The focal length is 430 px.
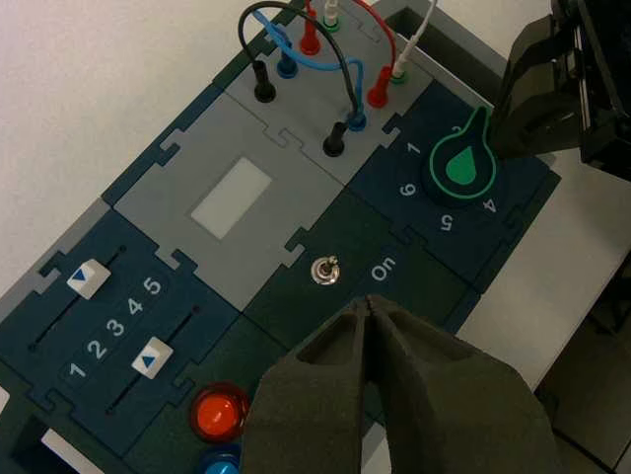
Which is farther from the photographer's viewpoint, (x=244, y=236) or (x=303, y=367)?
(x=244, y=236)

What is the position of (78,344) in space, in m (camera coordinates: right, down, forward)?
(-0.136, 0.062, 0.252)

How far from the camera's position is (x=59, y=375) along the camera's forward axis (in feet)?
0.814

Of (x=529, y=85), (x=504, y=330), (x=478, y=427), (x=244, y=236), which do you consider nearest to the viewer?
(x=478, y=427)

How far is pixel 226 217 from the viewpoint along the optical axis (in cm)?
26.9

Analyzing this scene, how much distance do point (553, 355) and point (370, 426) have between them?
196mm

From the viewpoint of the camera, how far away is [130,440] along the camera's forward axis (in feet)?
0.798

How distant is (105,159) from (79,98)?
0.059 meters

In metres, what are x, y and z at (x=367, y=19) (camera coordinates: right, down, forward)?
(0.037, -0.153, 0.299)

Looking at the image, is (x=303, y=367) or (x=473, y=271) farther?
(x=473, y=271)

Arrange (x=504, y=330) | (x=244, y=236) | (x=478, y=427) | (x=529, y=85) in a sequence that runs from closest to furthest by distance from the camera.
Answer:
1. (x=478, y=427)
2. (x=529, y=85)
3. (x=244, y=236)
4. (x=504, y=330)

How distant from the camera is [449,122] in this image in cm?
28.7

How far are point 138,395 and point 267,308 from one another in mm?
87

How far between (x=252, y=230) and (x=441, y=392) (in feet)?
0.674

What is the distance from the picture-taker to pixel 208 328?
0.256m

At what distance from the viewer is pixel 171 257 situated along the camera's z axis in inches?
10.37

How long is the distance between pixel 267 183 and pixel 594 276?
299 millimetres

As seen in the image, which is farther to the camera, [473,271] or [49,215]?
[49,215]

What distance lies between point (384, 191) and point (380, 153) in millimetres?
26

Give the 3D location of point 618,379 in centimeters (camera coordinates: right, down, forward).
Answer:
(34.8, 16.4, 46.6)

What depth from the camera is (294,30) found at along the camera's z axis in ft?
0.956

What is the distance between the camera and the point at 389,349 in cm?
10.4

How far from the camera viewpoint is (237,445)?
0.807ft
